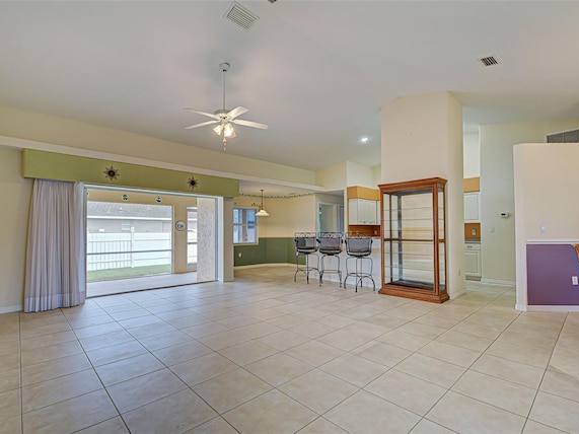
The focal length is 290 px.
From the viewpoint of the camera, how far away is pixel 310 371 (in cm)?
256

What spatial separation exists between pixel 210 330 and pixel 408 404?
8.05 feet

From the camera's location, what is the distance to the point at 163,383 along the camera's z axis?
2394 mm

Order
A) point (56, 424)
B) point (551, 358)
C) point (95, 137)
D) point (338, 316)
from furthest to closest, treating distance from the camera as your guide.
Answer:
point (95, 137), point (338, 316), point (551, 358), point (56, 424)

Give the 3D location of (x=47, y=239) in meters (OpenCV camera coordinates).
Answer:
(-3.90, 0.37, 4.73)

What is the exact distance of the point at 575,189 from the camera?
436 cm

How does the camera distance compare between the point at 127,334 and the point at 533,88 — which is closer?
the point at 127,334

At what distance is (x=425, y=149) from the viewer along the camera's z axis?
17.6 ft

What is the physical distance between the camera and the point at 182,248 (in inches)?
350

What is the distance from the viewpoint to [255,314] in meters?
4.32

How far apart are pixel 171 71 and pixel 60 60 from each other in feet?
4.37

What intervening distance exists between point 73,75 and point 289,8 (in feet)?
10.2

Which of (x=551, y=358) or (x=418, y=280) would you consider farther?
(x=418, y=280)

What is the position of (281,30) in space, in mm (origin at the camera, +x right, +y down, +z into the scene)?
(-102, -2337, 3666)

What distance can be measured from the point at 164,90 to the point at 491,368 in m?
5.47

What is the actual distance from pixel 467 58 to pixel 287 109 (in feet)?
9.89

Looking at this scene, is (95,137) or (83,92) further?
(95,137)

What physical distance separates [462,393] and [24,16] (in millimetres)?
5507

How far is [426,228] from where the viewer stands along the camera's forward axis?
5.40m

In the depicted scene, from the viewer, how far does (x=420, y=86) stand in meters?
5.03

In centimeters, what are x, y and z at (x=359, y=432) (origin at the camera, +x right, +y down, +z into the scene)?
(43, 132, 179)

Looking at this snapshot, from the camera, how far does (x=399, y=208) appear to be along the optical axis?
5782 millimetres

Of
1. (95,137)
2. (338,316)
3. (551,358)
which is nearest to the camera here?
(551,358)
